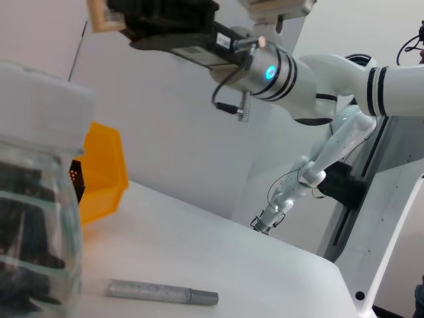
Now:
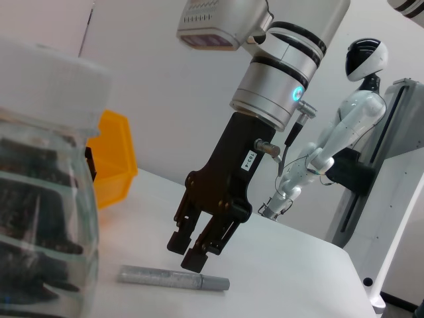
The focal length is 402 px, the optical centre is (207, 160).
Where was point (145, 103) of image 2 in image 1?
[137, 117]
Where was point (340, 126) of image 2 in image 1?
[332, 140]
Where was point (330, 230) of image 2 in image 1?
[322, 244]
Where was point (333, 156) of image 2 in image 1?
[325, 169]
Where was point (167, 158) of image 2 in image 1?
[159, 171]
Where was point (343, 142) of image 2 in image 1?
[335, 155]
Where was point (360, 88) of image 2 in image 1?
[350, 103]
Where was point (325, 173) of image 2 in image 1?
[317, 187]
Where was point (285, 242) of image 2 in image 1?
[276, 256]
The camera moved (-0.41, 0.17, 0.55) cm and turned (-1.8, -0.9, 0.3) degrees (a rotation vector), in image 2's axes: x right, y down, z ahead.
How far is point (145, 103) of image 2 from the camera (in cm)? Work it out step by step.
In image 1: (137, 117)
Lens distortion: small
With the camera's turn undone = (137, 117) rotated by (1.8, 0.9, -0.3) degrees = (143, 105)
Disparity in x = 143 - 145 = -2 px, too small to triangulate
Estimated depth ≈ 79.8 cm
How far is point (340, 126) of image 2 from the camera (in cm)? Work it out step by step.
In image 1: (332, 140)
Lens distortion: small
With the camera's turn undone = (332, 140) rotated by (1.8, 0.9, -0.3) degrees = (339, 127)
Disparity in x = 339 - 340 = -1 px, too small to triangulate
Estimated depth ≈ 183.2 cm
